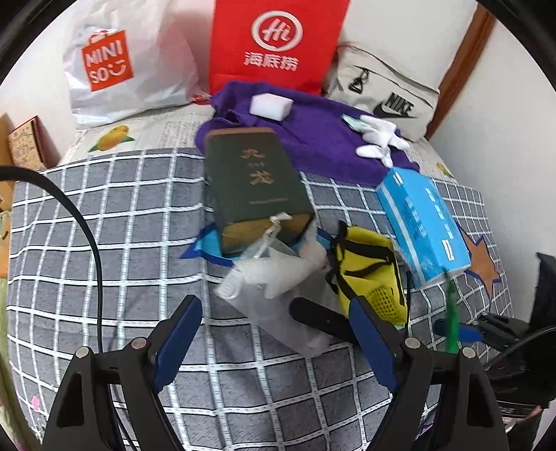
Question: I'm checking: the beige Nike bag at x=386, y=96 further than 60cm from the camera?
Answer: no

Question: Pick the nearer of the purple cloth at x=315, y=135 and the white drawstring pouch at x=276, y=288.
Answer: the white drawstring pouch

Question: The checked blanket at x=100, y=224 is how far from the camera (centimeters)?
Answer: 18.4cm

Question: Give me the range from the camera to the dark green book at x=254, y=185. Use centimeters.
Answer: 17.6cm

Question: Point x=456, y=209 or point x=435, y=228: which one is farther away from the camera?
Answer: point x=456, y=209

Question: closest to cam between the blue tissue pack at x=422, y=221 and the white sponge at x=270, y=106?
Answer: the blue tissue pack

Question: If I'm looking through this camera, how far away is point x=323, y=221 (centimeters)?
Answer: 24.8cm

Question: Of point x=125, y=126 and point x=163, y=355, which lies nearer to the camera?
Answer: point x=163, y=355

